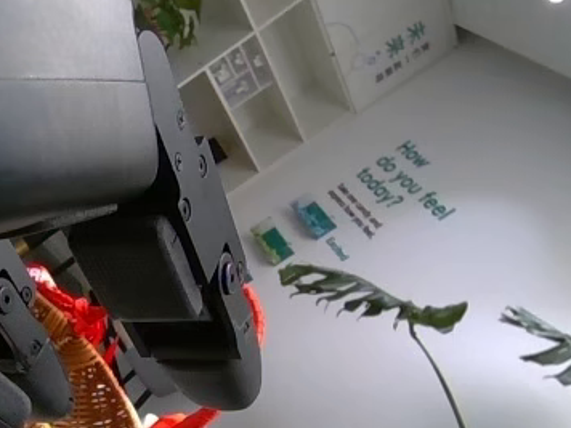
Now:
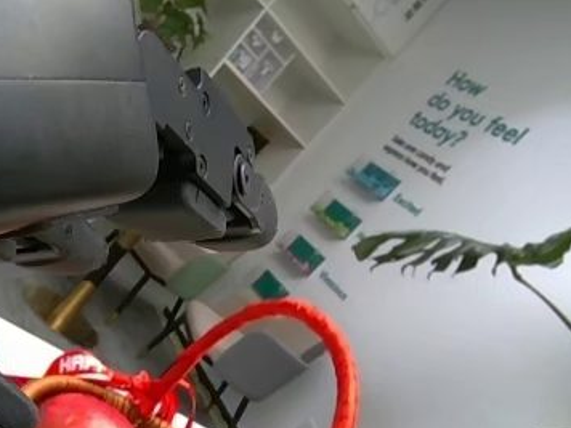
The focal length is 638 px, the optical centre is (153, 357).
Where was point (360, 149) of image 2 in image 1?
[307, 188]
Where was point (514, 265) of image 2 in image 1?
[412, 322]
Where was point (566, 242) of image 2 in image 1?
[459, 313]
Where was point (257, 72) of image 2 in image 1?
[232, 89]
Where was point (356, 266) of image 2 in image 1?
[279, 290]
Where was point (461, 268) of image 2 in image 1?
[367, 313]
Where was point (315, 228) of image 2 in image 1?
[250, 249]
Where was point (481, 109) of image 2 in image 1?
[420, 181]
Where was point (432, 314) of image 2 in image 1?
[334, 353]
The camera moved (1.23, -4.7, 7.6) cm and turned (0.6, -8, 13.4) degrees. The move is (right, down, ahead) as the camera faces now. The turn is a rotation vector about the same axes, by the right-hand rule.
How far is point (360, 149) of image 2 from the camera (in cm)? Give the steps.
In image 1: (307, 188)
Lens distortion: small
Corrected for the turn = (307, 188) rotated by (-0.6, 8, -13.4) degrees = (359, 146)
Parallax in y = 146 - 149 = -3 px, too small to triangulate
Depth: about 361.2 cm
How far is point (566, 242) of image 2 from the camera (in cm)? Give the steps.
In image 1: (459, 313)
Lens distortion: too large to triangulate
Depth: about 173.2 cm
